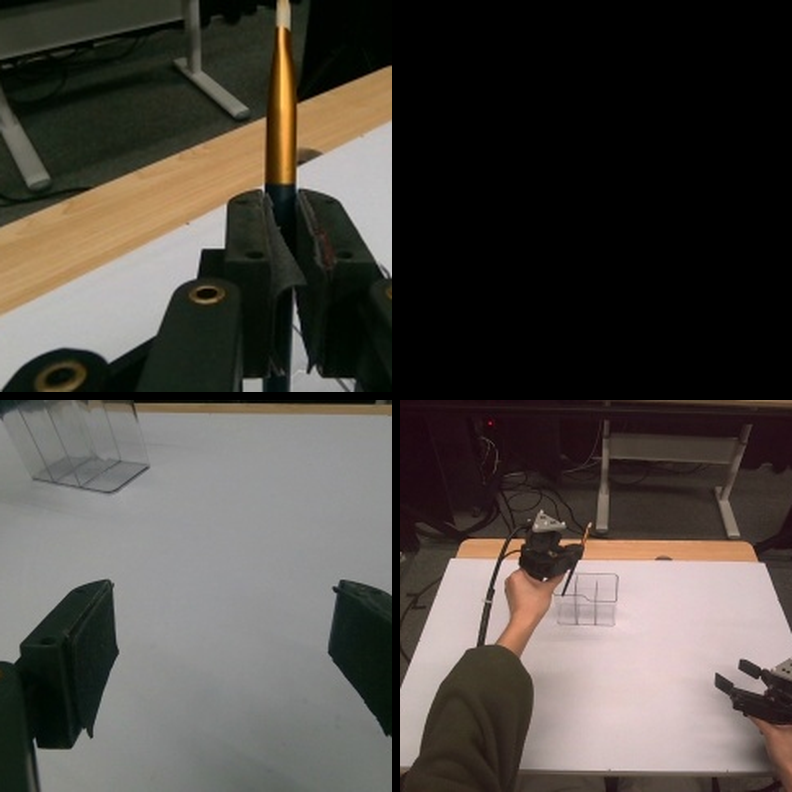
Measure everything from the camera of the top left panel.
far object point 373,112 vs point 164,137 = point 164,137
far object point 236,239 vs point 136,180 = point 136,180
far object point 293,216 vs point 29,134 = point 29,134
